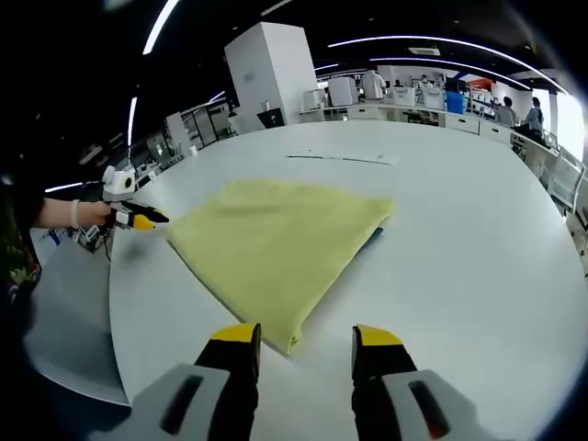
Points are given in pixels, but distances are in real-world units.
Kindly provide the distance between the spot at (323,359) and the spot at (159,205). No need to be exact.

66 centimetres

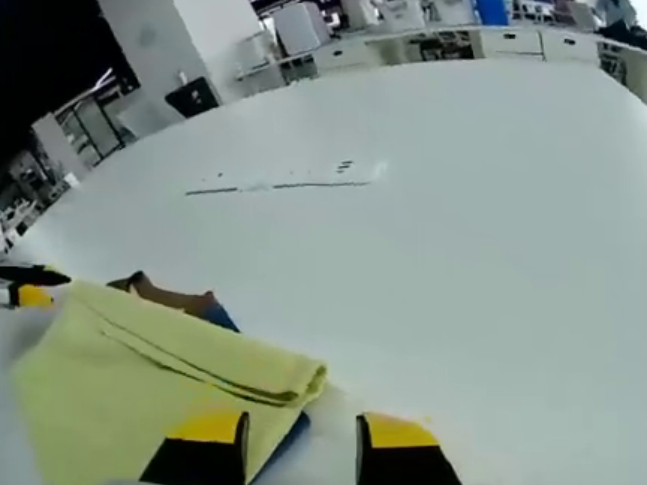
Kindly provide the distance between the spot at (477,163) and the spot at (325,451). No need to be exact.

27 centimetres

